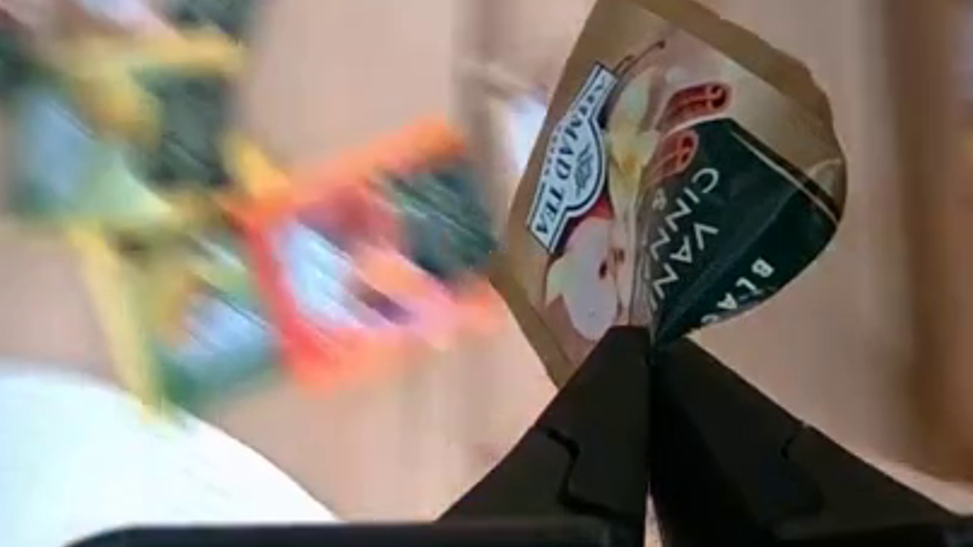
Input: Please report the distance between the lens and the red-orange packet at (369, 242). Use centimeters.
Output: Approximately 24.8 cm
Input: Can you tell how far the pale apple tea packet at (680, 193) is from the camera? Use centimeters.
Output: Approximately 11.0 cm
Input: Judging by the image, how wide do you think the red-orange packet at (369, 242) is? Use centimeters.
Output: Approximately 7.3 cm
